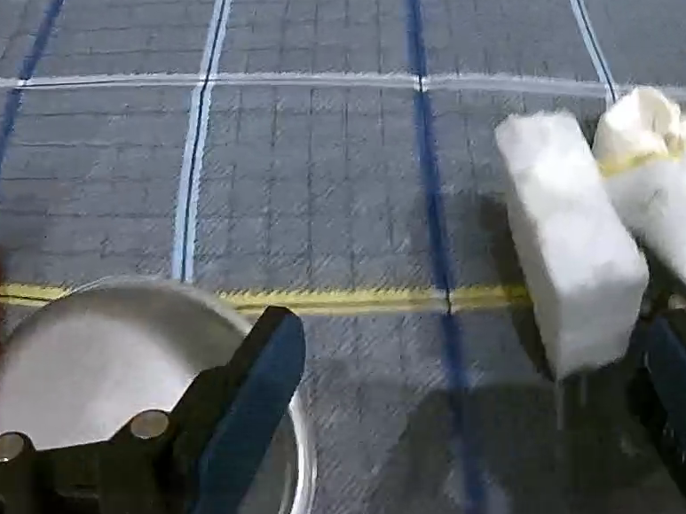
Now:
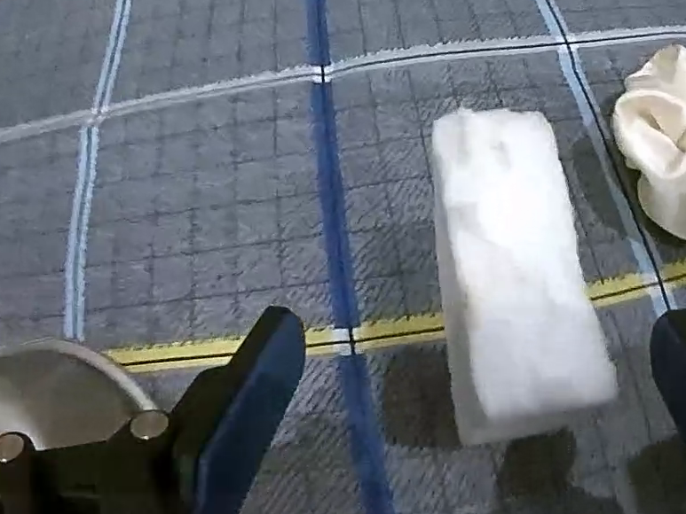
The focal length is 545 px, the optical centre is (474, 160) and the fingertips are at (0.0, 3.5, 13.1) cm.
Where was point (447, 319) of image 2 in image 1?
[528, 289]
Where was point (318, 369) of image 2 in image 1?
[420, 321]
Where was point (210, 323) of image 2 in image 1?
[327, 277]
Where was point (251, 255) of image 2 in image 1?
[364, 224]
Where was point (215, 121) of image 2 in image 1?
[327, 107]
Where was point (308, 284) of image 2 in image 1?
[415, 253]
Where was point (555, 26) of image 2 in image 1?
[603, 75]
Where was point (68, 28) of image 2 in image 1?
out of view
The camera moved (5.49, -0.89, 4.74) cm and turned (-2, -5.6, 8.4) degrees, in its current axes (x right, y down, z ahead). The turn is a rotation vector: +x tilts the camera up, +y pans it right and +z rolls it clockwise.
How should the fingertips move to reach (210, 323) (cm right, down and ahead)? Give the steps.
Match in image 1: (327, 277)
Lens distortion: too large to triangulate
Depth ≈ 15.5 cm
Right of the camera ≈ -8.5 cm
Down from the camera ≈ 5.3 cm
From the fingertips = (right, down, depth) − fingertips = (-8.5, 5.3, 15.5) − (0.0, 3.5, 13.1) = (-8.5, 1.8, 2.4) cm
Between the fingers? no
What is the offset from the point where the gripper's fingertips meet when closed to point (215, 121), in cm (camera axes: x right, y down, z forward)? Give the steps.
Match in image 1: (327, 107)
Lens distortion: too large to triangulate
Depth ≈ 19.5 cm
Right of the camera ≈ -10.1 cm
Down from the camera ≈ -1.5 cm
From the fingertips = (right, down, depth) − fingertips = (-10.1, -1.5, 19.5) − (0.0, 3.5, 13.1) = (-10.1, -5.0, 6.4) cm
Between the fingers? no
